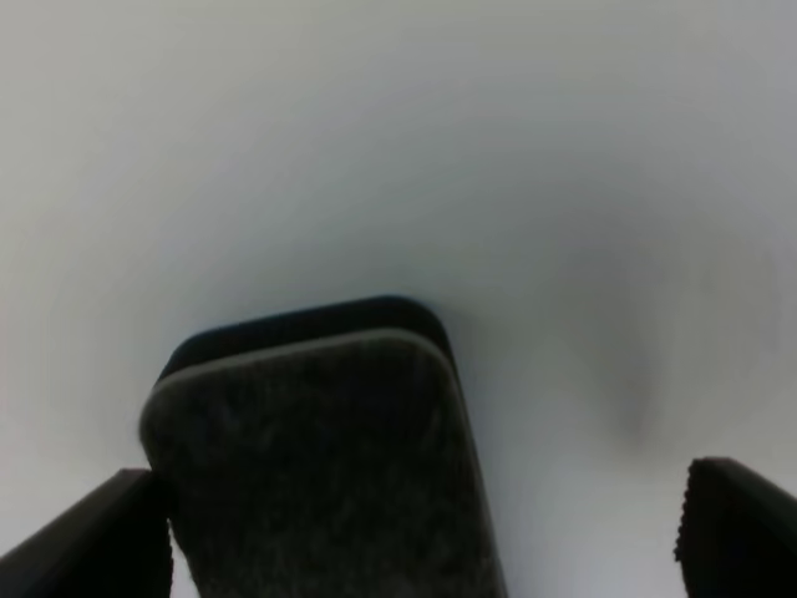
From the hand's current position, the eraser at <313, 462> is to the left.
